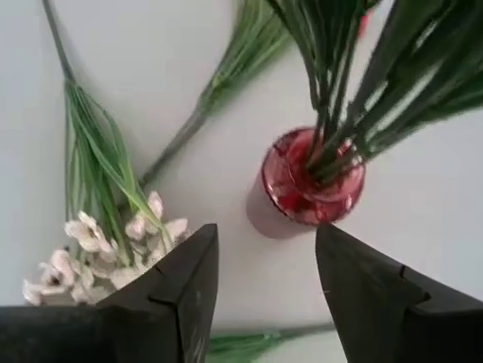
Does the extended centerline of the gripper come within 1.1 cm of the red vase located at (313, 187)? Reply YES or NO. NO
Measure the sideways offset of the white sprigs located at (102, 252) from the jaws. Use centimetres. Left by 10.4 cm
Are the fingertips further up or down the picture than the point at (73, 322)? Up
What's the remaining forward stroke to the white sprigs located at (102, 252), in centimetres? 9.7 cm
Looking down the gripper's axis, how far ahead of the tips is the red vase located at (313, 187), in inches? 1.6 in
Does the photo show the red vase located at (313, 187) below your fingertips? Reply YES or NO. NO
